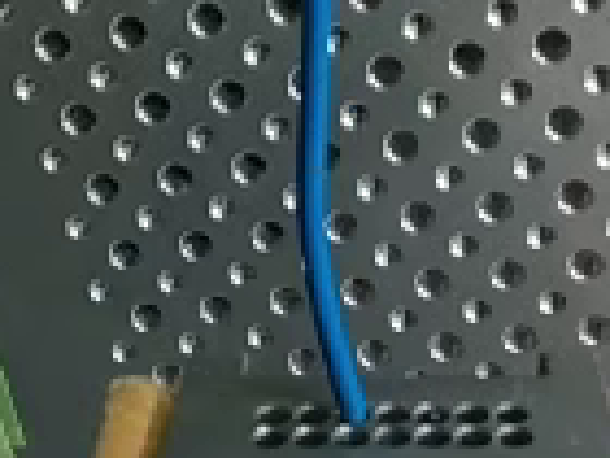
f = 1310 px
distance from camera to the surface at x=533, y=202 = 32.6 cm
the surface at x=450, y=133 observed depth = 32.0 cm
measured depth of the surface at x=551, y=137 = 31.7 cm
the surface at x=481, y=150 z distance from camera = 32.2 cm
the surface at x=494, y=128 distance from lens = 32.1 cm
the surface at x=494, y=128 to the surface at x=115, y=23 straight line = 9.6 cm
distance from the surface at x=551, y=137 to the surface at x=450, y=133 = 2.4 cm
